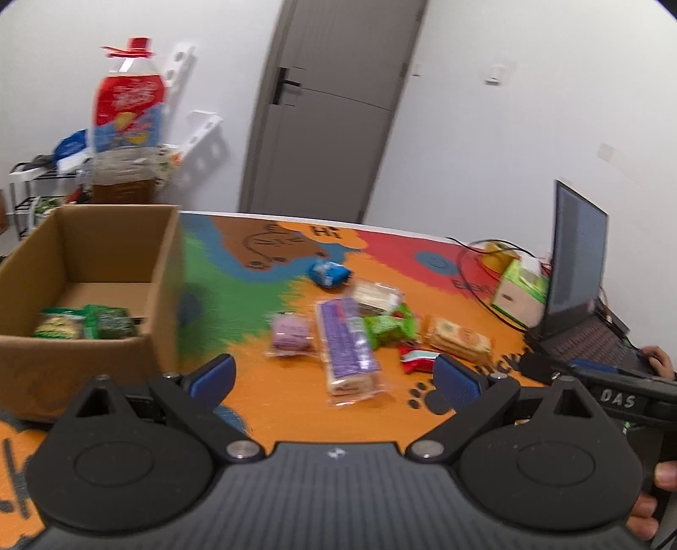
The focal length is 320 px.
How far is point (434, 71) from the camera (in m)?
1.391
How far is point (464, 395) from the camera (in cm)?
10.5
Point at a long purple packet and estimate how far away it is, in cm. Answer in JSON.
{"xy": [347, 347], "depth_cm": 29.1}
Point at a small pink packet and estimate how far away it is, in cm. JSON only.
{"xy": [292, 334], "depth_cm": 28.8}
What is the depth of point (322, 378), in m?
0.282
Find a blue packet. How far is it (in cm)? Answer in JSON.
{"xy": [328, 271], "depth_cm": 39.4}
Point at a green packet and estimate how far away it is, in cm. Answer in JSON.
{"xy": [389, 328], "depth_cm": 32.4}
